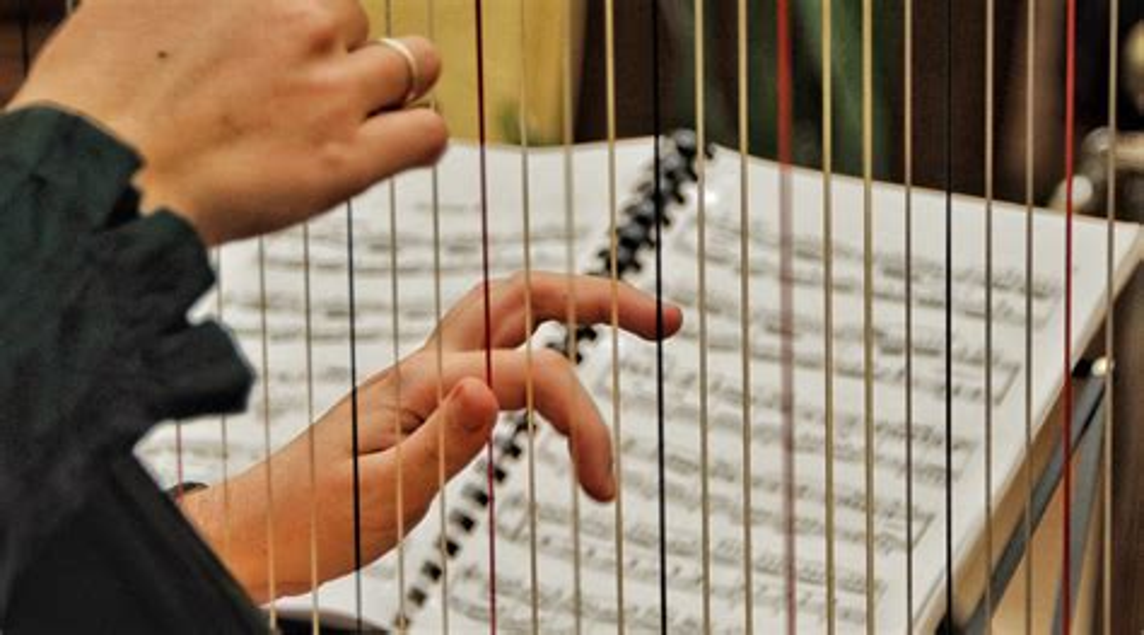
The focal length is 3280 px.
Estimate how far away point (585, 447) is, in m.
1.105
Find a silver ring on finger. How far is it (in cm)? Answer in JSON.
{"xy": [409, 63], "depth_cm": 97.1}
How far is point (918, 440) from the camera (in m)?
1.168
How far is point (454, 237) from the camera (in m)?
1.144
